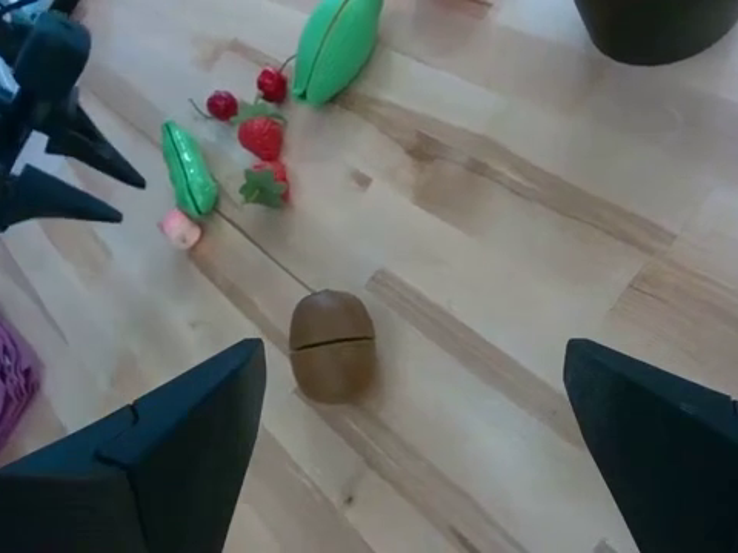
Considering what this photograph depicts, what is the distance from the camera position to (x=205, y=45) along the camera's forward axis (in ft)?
1.543

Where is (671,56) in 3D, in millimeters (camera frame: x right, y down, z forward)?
(164, -120, 263)

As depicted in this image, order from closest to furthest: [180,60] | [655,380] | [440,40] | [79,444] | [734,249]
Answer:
1. [79,444]
2. [655,380]
3. [734,249]
4. [440,40]
5. [180,60]

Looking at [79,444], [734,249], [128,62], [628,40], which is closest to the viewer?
[79,444]

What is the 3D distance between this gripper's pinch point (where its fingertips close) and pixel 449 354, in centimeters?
18.1

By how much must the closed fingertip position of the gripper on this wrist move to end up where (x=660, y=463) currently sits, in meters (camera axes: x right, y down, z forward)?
(0.032, 0.012, -0.032)

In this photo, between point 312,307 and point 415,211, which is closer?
point 312,307

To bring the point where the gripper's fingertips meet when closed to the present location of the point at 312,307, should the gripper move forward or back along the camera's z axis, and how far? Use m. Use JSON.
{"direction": "forward", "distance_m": 0.176}

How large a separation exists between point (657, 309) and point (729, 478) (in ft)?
0.662

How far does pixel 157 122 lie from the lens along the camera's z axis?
1.551 feet

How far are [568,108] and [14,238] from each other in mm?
554

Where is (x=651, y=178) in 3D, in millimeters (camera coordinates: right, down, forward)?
(150, -52, 259)

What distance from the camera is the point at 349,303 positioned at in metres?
0.290

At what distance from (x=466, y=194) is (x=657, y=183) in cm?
10.4

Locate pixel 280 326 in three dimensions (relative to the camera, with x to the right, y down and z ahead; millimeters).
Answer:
(-61, 34, 345)

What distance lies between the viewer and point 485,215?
0.975 feet

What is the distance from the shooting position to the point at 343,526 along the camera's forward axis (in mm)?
287

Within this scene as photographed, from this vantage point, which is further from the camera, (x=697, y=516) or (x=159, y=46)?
(x=159, y=46)

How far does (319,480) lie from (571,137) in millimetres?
252

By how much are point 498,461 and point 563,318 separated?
0.270 feet

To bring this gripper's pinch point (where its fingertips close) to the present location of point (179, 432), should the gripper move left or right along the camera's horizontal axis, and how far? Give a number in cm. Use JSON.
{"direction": "left", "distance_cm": 3.9}

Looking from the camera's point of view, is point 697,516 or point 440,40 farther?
point 440,40

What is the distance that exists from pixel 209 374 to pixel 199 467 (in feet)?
0.054

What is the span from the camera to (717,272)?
0.768ft

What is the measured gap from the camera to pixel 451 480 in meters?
0.267

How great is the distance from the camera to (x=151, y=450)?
2.41 inches

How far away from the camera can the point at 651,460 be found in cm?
7.9
